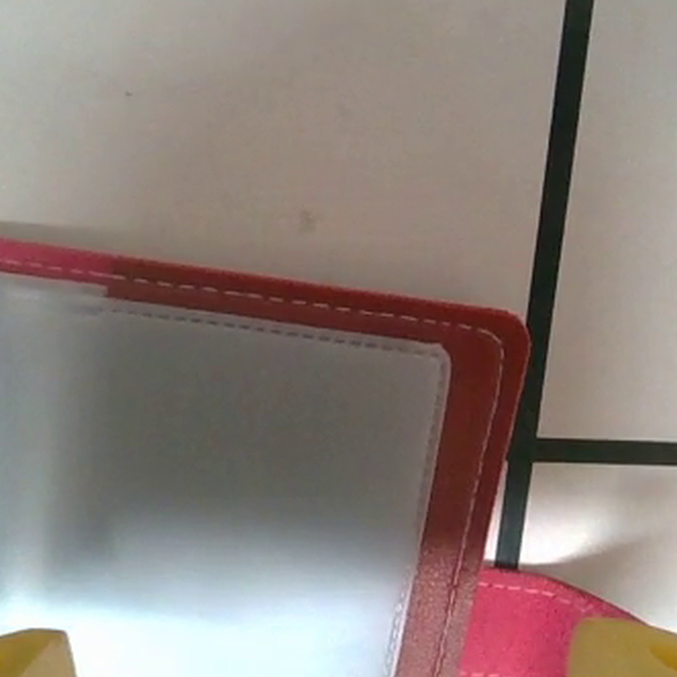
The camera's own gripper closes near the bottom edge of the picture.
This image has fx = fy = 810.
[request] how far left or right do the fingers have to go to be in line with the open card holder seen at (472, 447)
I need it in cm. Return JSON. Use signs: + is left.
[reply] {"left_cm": -2.3}
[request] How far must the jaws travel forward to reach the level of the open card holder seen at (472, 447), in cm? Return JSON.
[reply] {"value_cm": 3.3}
